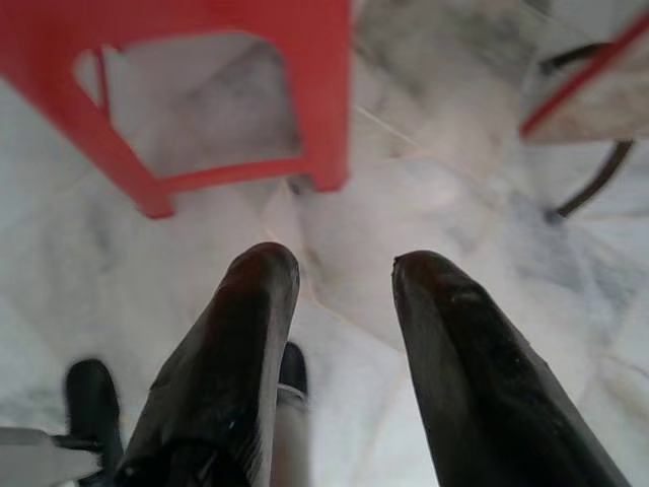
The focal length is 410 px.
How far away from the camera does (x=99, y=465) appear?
522 mm

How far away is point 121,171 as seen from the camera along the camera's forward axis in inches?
19.46

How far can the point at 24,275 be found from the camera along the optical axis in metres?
0.65

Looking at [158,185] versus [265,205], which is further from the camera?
[265,205]

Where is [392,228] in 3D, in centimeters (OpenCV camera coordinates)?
(11.8, -1.7, 67.7)

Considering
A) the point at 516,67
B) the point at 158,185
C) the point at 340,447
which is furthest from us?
the point at 516,67

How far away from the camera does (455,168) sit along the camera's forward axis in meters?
0.70

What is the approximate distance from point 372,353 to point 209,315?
2.009 ft

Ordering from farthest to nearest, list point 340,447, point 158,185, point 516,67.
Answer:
1. point 516,67
2. point 340,447
3. point 158,185

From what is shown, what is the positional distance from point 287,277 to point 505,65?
33.70 inches

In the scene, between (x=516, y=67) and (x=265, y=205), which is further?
(x=516, y=67)

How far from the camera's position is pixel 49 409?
0.62 metres

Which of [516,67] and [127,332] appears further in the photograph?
[516,67]

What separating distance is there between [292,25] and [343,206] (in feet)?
1.28

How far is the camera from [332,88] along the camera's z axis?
40.2 centimetres

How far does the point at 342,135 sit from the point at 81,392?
20.42 inches

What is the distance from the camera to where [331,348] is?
646mm

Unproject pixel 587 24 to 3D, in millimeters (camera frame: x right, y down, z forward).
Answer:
(542, -435, 827)

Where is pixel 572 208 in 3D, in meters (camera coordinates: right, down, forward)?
(0.396, -0.048, 0.642)

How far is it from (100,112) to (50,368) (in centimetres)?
44.9

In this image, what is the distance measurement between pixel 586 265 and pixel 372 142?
0.42 m

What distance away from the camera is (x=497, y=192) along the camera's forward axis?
69.7cm

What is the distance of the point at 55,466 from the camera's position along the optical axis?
17.82 inches
